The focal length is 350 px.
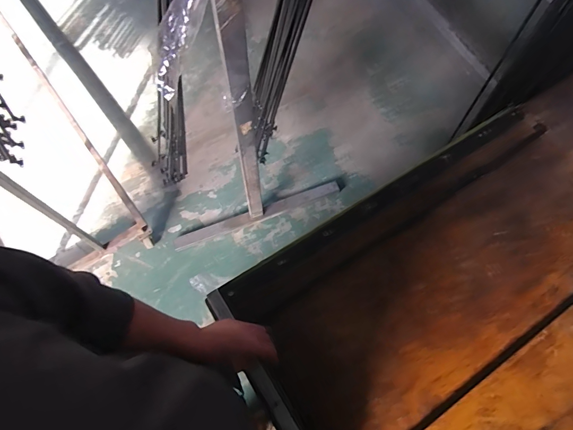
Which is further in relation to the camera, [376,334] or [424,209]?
[424,209]

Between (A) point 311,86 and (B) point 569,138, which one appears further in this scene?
(A) point 311,86

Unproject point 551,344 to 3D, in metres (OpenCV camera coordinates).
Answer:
(0.530, 0.260, 0.697)

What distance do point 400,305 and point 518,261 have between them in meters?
0.287

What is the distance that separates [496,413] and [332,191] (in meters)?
1.115

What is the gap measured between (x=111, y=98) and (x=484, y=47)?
1.996 meters

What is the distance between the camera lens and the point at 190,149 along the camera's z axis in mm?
1763

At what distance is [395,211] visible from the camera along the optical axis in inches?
30.97

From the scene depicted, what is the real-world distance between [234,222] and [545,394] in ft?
3.928

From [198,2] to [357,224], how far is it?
522 millimetres

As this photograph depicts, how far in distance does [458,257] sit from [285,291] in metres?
0.381

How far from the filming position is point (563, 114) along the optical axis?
92.1 centimetres

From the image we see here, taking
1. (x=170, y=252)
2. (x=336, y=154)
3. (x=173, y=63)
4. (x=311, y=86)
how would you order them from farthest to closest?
(x=311, y=86) → (x=336, y=154) → (x=170, y=252) → (x=173, y=63)

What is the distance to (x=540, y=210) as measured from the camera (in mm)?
817

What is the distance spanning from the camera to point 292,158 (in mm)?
1720

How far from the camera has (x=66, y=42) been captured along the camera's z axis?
2037 millimetres

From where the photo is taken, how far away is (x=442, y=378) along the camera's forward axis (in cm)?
66.8

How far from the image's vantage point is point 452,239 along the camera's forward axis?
0.771 m

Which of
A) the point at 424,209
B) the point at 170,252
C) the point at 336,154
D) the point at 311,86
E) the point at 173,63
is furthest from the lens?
the point at 311,86

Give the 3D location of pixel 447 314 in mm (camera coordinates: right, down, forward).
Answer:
(329, 204, 715)

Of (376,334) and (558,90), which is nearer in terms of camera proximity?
(376,334)

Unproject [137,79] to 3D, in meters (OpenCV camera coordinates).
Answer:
(-0.863, -0.782, 2.063)

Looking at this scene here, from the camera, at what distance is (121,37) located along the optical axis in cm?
198.8
